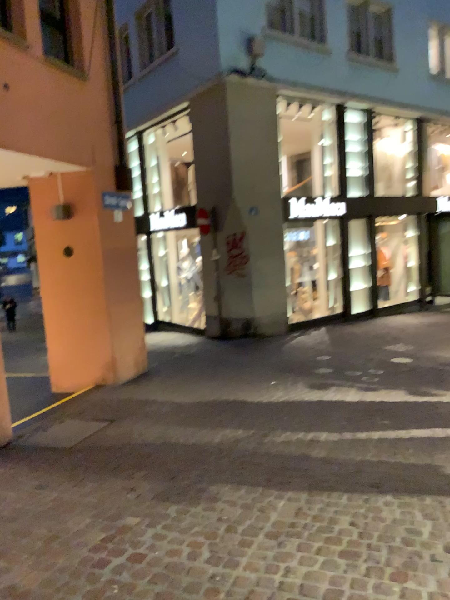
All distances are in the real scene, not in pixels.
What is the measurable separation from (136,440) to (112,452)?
0.96ft

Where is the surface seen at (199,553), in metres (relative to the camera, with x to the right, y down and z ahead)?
(-0.13, 1.33, 2.56)

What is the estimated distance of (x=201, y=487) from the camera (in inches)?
132

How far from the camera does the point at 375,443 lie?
4.03m

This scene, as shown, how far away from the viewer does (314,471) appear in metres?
3.54

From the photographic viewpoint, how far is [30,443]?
169 inches

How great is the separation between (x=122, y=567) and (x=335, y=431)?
241cm

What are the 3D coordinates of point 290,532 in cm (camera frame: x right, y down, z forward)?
(36, 131, 274)

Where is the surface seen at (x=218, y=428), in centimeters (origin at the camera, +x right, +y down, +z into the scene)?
(-5, 123, 454)

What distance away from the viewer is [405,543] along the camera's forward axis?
8.42 feet

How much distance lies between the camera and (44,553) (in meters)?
2.59

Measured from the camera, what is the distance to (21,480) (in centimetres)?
355

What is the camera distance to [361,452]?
152 inches

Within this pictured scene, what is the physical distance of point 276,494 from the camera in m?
3.20
